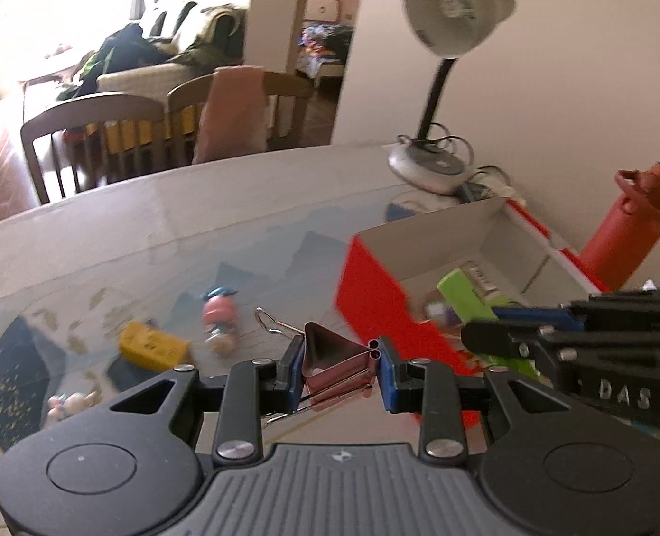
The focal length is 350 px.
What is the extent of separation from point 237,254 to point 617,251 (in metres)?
0.54

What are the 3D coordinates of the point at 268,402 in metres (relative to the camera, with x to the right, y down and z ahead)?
(-0.017, 0.038, 0.095)

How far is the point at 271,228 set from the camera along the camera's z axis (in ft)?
1.58

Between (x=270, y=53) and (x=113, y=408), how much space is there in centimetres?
217.2

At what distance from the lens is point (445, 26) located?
400 millimetres

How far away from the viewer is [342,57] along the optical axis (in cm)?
297.6

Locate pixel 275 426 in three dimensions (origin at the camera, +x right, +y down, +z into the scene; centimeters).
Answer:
(-4.9, 14.2, 29.4)

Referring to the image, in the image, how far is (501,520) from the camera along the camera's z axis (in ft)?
0.13

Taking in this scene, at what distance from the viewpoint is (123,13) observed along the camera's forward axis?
111.28 inches

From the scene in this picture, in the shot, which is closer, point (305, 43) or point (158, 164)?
point (158, 164)

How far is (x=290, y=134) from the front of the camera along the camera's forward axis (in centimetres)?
108.1

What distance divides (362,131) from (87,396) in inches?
42.67

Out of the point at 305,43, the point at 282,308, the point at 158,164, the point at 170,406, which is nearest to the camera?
the point at 170,406

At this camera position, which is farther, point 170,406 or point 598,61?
point 598,61

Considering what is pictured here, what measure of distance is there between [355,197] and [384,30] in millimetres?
681

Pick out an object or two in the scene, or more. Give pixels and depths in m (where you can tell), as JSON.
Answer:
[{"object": "yellow block", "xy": [153, 344], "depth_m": 0.295}, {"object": "red bottle", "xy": [629, 233], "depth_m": 0.371}, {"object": "desk lamp", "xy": [435, 166], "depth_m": 0.635}, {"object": "pink binder clip", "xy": [333, 361]}, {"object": "red cardboard box", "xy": [373, 294], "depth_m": 0.329}]

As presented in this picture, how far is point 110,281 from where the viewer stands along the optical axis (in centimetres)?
36.9

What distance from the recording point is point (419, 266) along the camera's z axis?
17.43 inches
